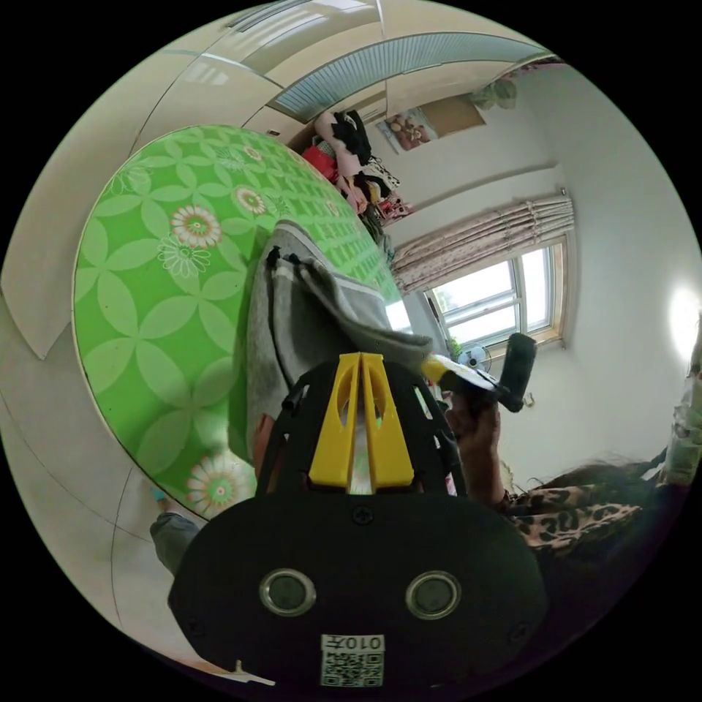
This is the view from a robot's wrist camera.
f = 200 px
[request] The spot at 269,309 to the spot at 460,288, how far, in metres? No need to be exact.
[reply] 3.52 m
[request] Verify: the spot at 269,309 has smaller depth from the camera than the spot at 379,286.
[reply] Yes
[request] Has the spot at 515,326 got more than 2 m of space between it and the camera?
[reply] Yes
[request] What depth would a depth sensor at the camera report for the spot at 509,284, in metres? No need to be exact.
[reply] 2.77 m
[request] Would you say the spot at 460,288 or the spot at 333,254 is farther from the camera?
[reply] The spot at 460,288
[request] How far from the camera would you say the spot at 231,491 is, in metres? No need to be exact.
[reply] 0.17 m
